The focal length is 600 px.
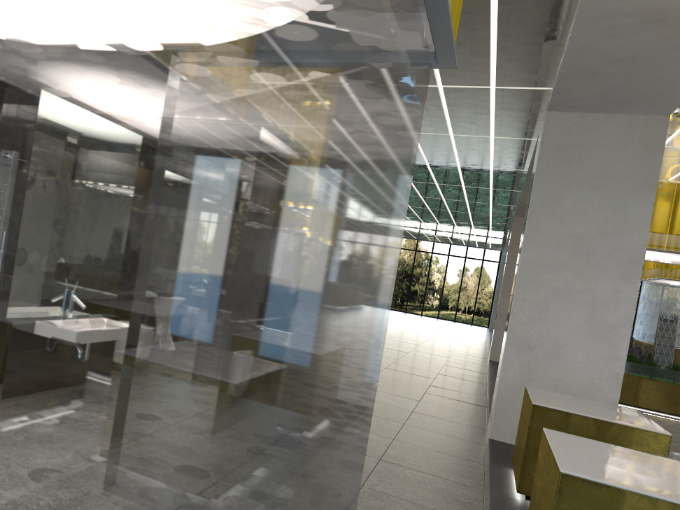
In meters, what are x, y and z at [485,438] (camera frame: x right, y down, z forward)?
(2.25, 2.97, 10.43)

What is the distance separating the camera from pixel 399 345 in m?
22.8

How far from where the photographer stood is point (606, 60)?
838 cm

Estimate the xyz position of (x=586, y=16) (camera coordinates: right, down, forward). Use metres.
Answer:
(2.53, -2.52, 7.18)

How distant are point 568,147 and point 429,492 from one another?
6138mm

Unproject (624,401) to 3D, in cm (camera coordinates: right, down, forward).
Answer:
(720, 385, 1786)

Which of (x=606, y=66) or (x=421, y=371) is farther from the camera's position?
(x=421, y=371)

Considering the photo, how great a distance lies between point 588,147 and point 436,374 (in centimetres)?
818

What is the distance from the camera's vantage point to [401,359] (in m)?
18.8

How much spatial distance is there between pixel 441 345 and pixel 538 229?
16392 millimetres

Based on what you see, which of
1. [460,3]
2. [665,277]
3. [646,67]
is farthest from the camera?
[665,277]

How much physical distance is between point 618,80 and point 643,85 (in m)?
0.36

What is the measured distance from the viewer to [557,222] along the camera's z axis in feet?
34.7

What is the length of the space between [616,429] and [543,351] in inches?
125

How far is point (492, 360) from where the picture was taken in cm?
2396

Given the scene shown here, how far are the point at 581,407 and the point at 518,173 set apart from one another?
11.9m

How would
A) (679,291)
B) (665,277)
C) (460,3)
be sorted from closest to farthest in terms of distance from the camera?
(460,3) → (665,277) → (679,291)

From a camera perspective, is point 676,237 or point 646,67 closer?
point 646,67

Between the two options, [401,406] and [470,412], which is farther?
[470,412]

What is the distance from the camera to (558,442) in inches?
219

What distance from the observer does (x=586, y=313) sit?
10.4 meters

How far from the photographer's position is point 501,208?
2652 centimetres

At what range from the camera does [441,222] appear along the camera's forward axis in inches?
1369
